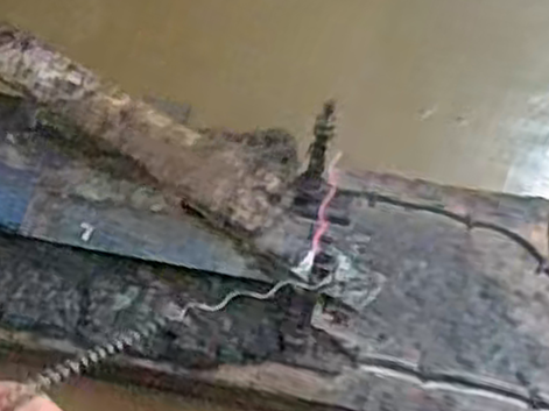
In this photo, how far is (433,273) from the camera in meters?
0.493

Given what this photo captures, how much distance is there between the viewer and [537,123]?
64.2 cm

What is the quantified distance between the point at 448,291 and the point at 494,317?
0.083 ft

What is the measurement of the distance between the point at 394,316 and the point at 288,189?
87 millimetres

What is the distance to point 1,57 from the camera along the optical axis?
0.475 meters

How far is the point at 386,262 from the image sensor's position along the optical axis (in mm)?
488

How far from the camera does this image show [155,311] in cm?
43.8

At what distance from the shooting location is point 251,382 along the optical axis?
0.433 meters

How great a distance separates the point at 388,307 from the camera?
0.472 meters

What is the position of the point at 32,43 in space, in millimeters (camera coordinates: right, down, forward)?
(-138, -92, 486)

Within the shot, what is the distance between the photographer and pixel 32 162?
1.607 ft

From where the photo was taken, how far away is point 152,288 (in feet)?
1.456

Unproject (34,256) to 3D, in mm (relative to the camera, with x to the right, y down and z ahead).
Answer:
(-122, 26, 443)

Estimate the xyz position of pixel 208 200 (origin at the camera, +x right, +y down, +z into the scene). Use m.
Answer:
(-0.033, -0.003, 0.433)

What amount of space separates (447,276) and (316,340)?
89mm
